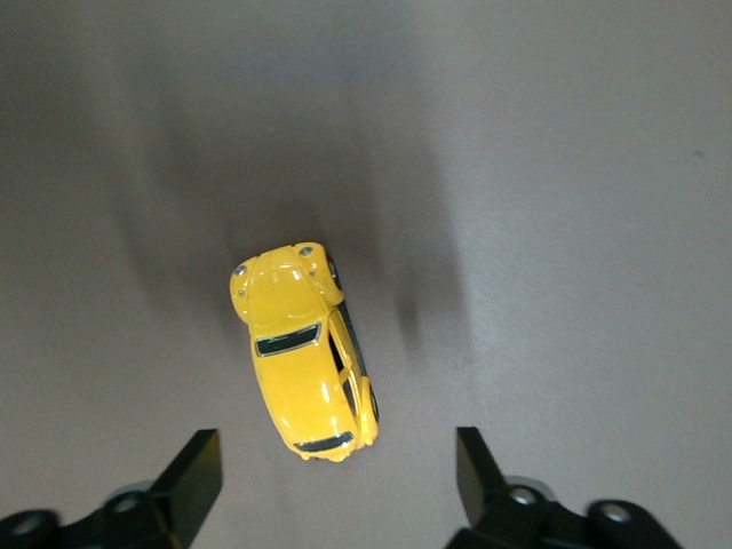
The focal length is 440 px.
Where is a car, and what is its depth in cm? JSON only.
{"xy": [301, 355], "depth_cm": 16.8}
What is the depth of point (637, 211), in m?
0.199
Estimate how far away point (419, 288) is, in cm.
21.0
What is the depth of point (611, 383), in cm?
21.4
